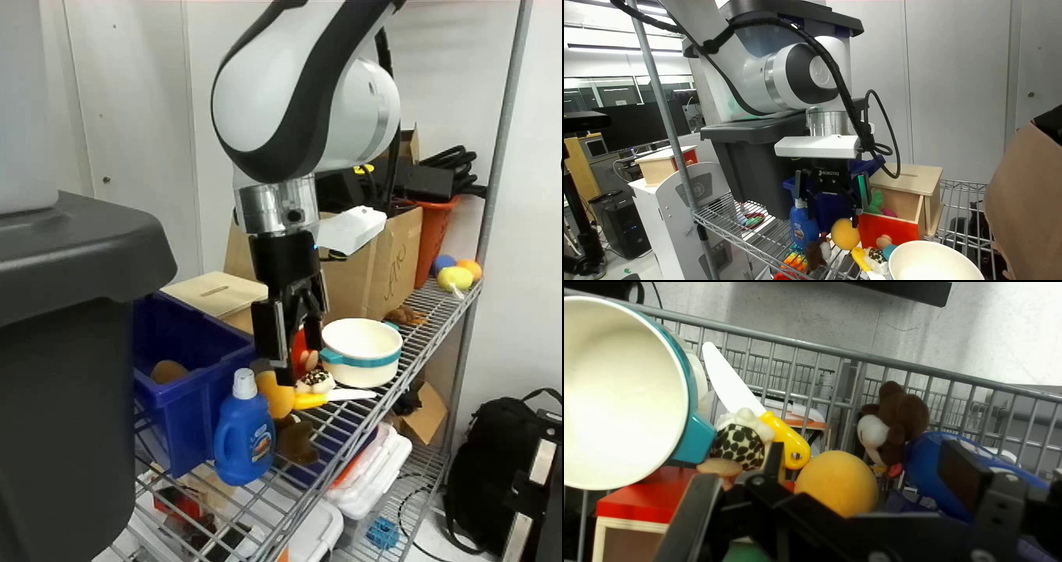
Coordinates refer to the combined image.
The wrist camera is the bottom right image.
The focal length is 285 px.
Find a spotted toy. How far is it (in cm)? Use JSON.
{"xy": [737, 443], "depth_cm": 22.4}
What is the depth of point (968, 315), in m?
0.959
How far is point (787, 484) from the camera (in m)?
0.248
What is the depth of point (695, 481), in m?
0.111
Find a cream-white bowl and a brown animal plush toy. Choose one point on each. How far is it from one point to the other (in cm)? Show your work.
Cream-white bowl: pixel (618, 398), depth ≈ 22.3 cm
Brown animal plush toy: pixel (900, 416), depth ≈ 21.5 cm
Gap across the image ≈ 21.8 cm
Depth gap = 22.3 − 21.5 = 0.8 cm
Distance = √(gap across the image² + depth gap²) = √(21.8² + 0.8²) = 21.8 cm
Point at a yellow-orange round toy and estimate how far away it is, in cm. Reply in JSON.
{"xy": [838, 482], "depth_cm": 21.2}
